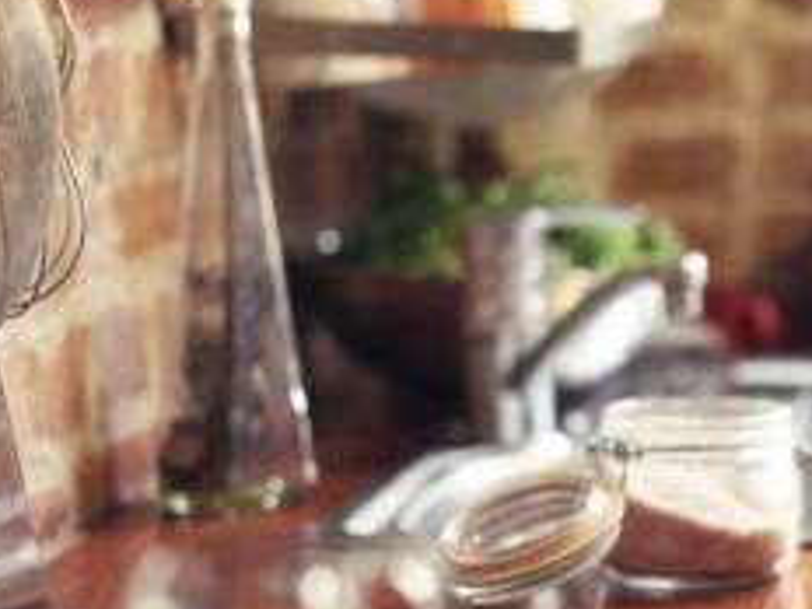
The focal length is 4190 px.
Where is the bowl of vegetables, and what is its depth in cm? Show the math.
Location: (428, 271)
Edges: (302, 309), (666, 222)
Size in the image = √((666 - 302)² + (309 - 222)²) = 374 px
Actual size ≈ 23.5 cm
Depth = focal length · actual size / size in the image = 4190 · 23.5 / 374 = 263.3 cm
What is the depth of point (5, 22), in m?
1.656
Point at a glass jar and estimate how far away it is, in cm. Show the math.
Location: (705, 491)
Edges: (691, 593), (715, 397)
Size in the image = √((715 - 691)² + (593 - 397)²) = 197 px
Actual size ≈ 9.8 cm
Depth = focal length · actual size / size in the image = 4190 · 9.8 / 197 = 208.4 cm
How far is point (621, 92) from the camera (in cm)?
313.4
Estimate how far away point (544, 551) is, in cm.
199.4
